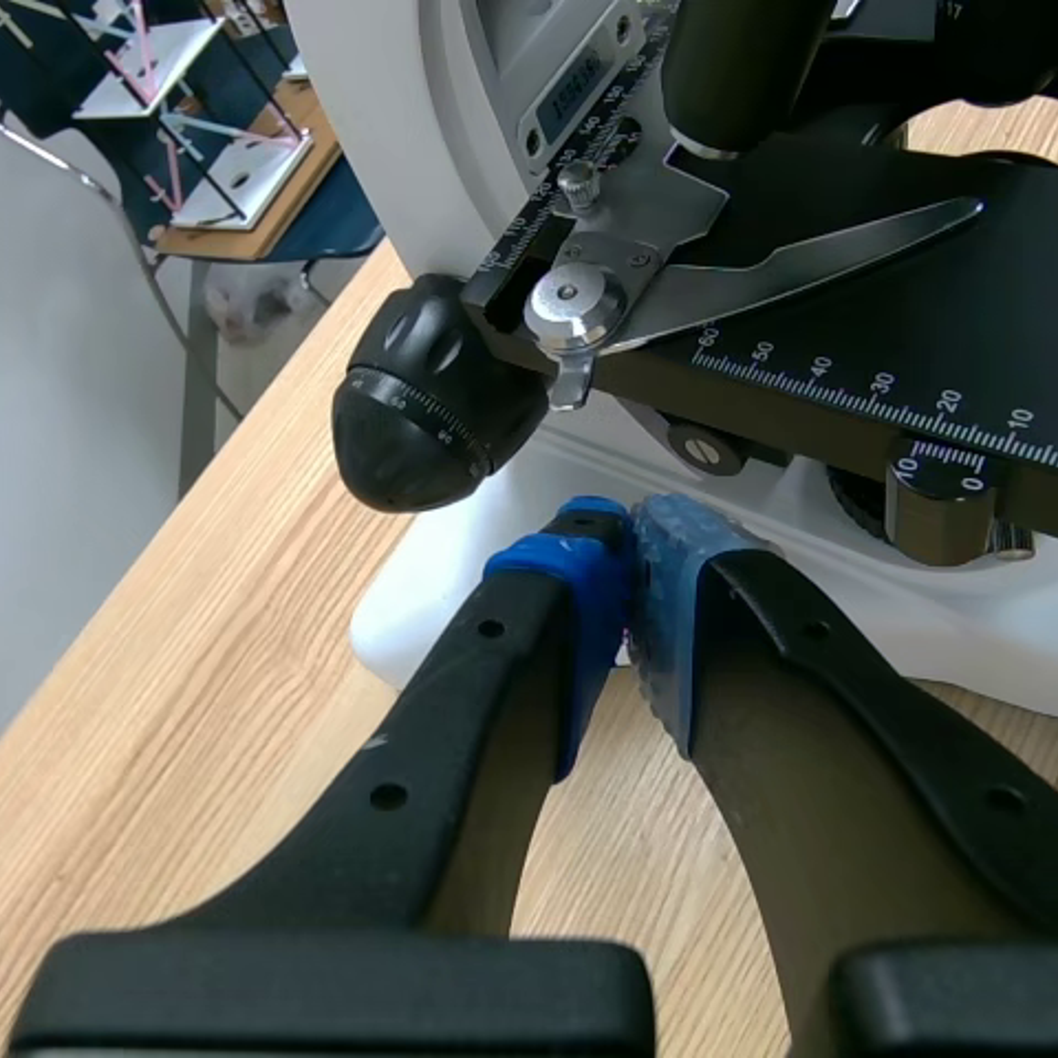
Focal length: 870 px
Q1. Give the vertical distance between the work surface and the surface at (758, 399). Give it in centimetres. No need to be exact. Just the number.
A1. 18

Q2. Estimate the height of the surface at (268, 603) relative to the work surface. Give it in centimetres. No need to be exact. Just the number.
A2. 0

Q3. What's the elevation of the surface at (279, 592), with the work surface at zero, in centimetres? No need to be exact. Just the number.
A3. 0

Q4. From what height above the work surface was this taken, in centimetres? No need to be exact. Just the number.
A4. 29

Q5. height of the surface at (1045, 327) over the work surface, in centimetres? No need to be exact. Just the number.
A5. 18

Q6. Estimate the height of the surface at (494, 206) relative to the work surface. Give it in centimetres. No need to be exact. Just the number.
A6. 17

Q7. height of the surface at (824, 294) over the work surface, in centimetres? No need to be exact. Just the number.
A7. 18

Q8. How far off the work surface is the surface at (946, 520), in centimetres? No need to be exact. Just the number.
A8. 18

